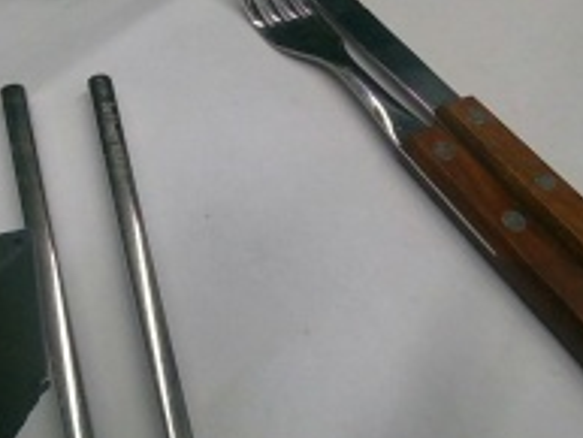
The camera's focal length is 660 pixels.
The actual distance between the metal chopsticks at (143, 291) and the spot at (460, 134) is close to ten centimetres.
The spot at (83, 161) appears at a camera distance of seventeen centimetres.
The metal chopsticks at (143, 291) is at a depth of fifteen centimetres.
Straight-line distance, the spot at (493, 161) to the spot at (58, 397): twelve centimetres.
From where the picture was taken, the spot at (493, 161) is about eighteen centimetres away.
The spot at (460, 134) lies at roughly eighteen centimetres from the camera.
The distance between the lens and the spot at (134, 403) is thirteen centimetres.
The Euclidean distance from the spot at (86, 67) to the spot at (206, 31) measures four centimetres.
